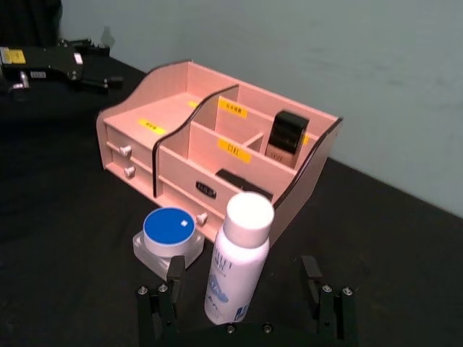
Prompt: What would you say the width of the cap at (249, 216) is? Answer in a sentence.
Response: To fit around the cap at (249, 216), the fingers should spread 32 mm.

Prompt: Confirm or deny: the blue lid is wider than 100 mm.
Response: nope

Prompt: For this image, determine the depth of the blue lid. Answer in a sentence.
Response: From the lens, the blue lid is about 299 mm away.

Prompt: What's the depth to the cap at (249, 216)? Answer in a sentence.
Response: The cap at (249, 216) sits 202 mm from the camera.

